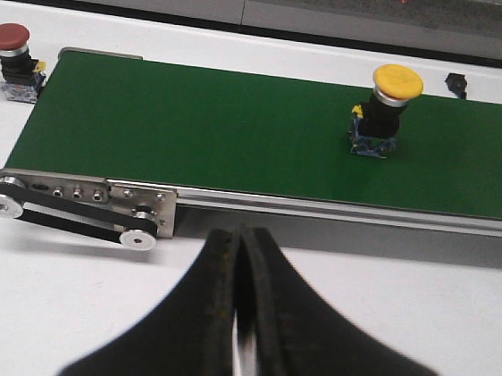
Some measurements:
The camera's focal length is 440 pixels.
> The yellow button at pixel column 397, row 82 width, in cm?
4cm.
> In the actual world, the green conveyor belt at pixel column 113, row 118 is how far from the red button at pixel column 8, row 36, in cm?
14cm.
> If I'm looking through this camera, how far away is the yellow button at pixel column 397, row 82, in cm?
33cm.
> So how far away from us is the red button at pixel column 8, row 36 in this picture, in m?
0.41m.
